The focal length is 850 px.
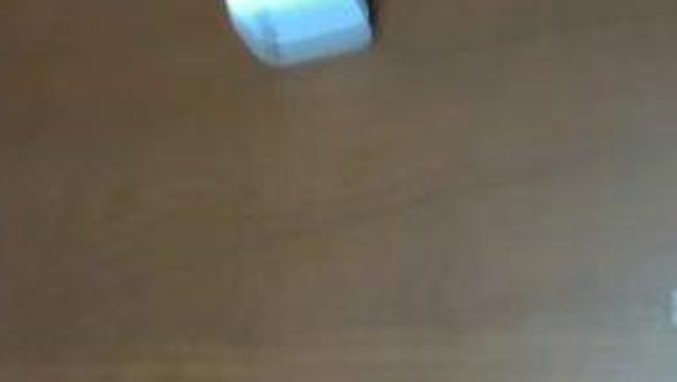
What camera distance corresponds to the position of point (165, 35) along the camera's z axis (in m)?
0.696

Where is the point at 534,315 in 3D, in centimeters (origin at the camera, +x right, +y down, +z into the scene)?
(11.7, 7.4, 49.4)

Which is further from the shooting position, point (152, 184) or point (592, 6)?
point (152, 184)

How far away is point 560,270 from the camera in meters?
0.496

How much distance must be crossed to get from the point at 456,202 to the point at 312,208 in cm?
10.2

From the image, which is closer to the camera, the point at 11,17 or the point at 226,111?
the point at 226,111

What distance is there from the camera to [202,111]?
654mm

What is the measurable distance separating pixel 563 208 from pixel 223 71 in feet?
0.932

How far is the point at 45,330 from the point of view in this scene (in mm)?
646

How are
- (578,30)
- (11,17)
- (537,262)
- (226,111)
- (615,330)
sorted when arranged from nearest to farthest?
(615,330) → (537,262) → (578,30) → (226,111) → (11,17)

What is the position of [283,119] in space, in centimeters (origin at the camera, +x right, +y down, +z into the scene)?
(-3.5, -5.1, 62.1)

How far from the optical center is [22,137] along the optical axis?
28.44 inches

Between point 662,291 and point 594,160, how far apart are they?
0.093 m

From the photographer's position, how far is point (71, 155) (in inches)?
27.30

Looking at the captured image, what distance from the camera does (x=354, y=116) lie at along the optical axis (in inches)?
23.48

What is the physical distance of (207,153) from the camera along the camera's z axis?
0.639m

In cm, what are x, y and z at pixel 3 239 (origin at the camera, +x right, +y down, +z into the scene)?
(-24.5, 3.7, 69.2)

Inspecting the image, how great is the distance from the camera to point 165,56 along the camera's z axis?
2.259 ft

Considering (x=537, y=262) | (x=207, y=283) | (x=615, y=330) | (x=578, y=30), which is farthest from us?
(x=207, y=283)

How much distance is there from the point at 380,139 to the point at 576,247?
0.516ft

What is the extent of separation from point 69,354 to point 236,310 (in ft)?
0.428

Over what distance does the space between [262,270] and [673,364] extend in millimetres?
275

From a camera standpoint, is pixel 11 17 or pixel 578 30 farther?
pixel 11 17
